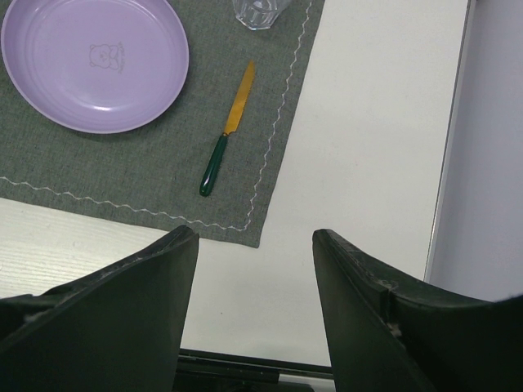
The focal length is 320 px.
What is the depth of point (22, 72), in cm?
35.4
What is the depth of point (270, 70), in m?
0.445
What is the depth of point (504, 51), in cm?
50.6
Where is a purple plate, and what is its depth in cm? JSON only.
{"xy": [100, 65], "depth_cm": 38.6}
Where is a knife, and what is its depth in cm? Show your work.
Pixel: (237, 110)
Endpoints: (203, 195), (254, 66)
Apparent size = √((254 − 203)² + (195 − 66)²) = 139 px
Actual size ≈ 19.1 cm
Depth = focal length × actual size ÷ apparent size = 320 × 19.1 ÷ 139 = 44.0 cm
